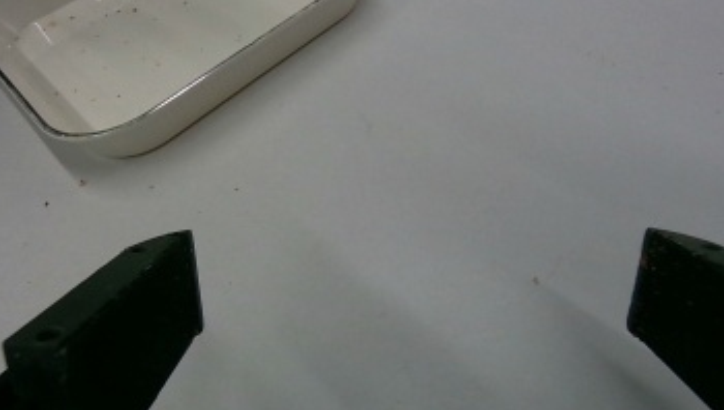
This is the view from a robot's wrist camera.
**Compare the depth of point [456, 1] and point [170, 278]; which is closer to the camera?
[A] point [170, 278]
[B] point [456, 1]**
A

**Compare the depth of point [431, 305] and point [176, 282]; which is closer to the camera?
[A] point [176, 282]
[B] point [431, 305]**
A

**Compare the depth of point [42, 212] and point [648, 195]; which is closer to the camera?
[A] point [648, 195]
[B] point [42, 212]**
A

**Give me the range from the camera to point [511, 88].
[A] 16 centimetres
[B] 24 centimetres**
A

